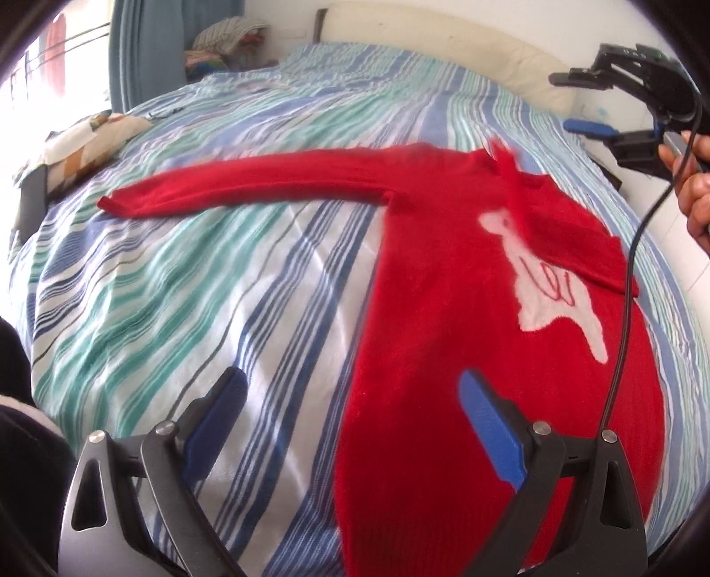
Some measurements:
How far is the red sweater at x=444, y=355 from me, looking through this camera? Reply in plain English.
It's about 15.6cm away.

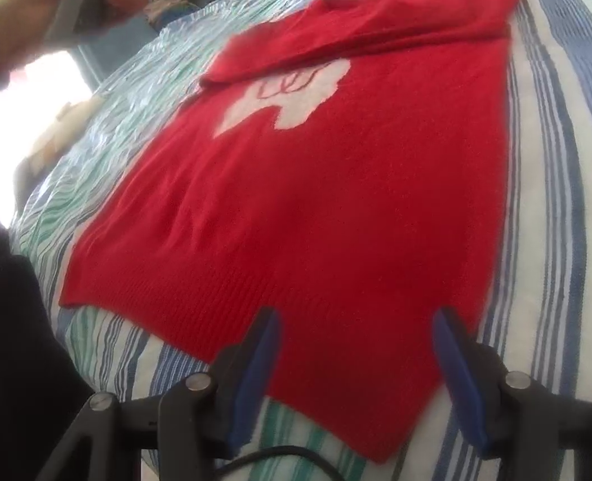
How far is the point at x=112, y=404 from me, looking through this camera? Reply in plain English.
It's about 7.1cm away.

